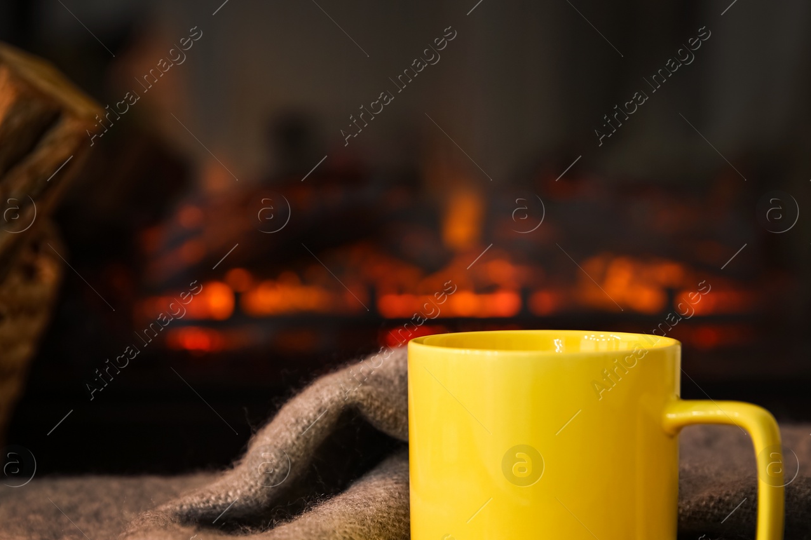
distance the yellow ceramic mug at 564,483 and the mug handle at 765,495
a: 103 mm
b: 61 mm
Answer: b: 61 mm
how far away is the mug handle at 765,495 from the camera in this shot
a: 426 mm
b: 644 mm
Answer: a: 426 mm
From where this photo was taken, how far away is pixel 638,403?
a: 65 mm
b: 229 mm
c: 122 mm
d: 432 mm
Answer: d: 432 mm
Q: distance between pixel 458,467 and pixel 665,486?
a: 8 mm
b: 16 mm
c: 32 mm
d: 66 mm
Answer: d: 66 mm
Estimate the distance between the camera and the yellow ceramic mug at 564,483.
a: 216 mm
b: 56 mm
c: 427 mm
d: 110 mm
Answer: c: 427 mm
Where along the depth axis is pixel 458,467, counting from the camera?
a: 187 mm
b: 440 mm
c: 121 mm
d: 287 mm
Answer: b: 440 mm
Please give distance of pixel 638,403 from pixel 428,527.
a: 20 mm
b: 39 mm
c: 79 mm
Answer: c: 79 mm
